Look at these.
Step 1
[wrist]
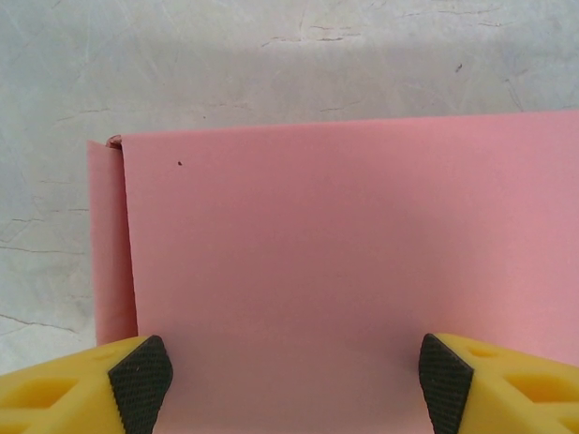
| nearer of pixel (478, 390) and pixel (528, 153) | Pixel (478, 390). |
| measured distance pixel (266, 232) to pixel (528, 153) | 0.071 m. |
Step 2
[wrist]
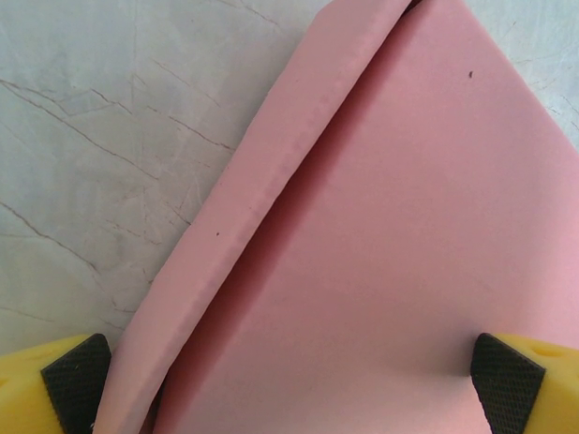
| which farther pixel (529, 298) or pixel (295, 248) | Pixel (529, 298). |
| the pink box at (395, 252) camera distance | 0.079 m. |
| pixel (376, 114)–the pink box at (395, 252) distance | 0.029 m. |
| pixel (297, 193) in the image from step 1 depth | 0.093 m. |
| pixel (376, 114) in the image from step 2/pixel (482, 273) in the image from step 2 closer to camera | Pixel (376, 114) in the image from step 2. |
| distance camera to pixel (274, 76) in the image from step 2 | 0.099 m. |
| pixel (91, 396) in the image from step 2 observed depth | 0.085 m. |
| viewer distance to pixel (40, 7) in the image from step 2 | 0.075 m. |
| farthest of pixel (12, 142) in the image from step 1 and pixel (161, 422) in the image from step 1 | Pixel (12, 142) in the image from step 1. |
